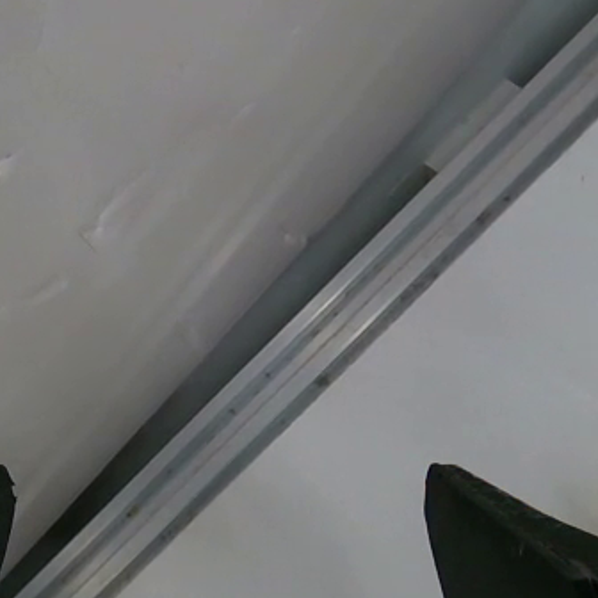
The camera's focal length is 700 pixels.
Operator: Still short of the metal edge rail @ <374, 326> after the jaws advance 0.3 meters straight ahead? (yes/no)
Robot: No
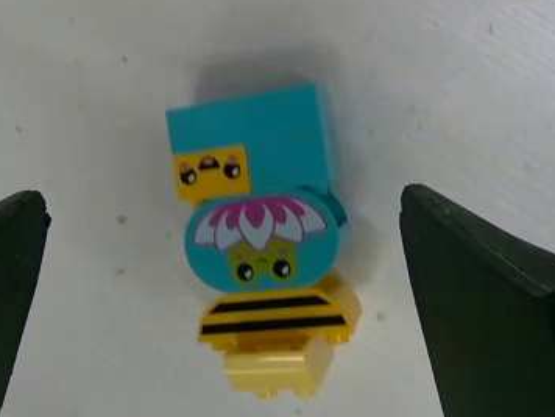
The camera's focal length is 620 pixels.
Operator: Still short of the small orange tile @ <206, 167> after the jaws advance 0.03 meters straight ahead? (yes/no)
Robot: Yes
